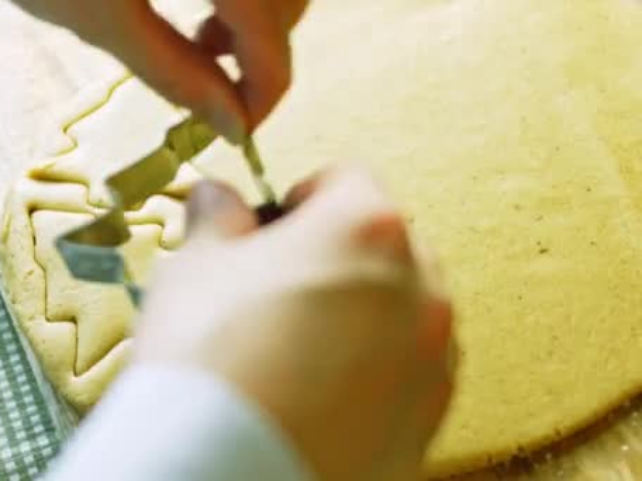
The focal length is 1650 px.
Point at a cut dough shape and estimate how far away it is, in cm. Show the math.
Position in the image: (65, 300)
Opposite edges: (73, 184), (79, 409)
Span in pixels = √((79 − 73)² + (409 − 184)²) = 225 px
Real span ≈ 6.8 cm
Distance from the camera = focal length × real span ÷ span in pixels = 1650 × 6.8 ÷ 225 = 49.9 cm
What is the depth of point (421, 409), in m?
0.306
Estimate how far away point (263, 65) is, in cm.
35.9
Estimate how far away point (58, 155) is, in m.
0.525
